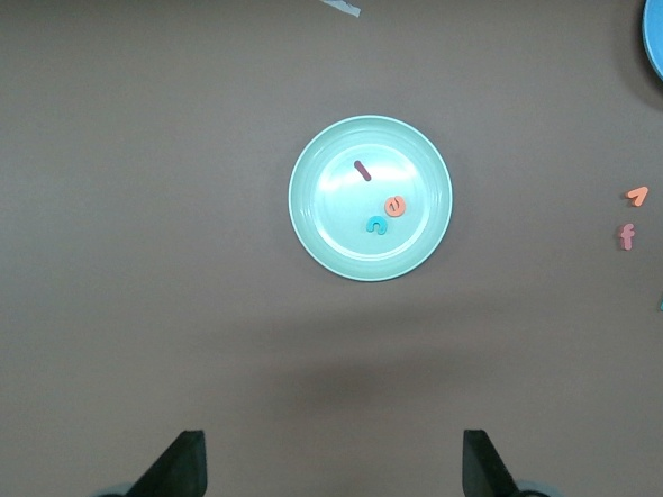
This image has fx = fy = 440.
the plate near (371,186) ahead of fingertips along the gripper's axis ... 0.391 m.
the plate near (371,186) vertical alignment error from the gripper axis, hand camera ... Up: 0.139 m.
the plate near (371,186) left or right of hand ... Right.
